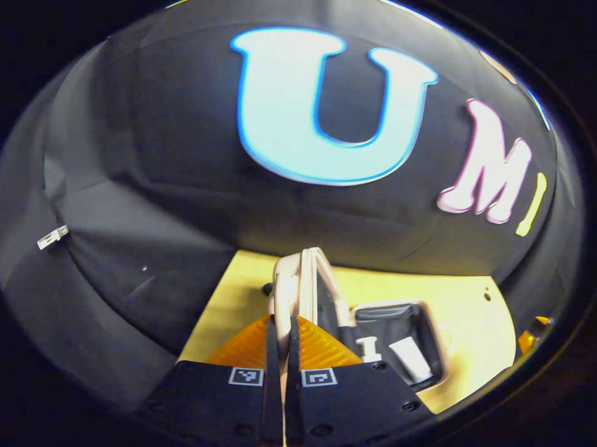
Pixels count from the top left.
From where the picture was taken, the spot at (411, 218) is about 15.6 inches away.
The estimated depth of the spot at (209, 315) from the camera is 17.1 inches.
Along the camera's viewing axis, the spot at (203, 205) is 15.1 inches out.
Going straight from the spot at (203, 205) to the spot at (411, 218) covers 17.6 inches.
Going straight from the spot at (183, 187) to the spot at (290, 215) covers 8.8 inches.
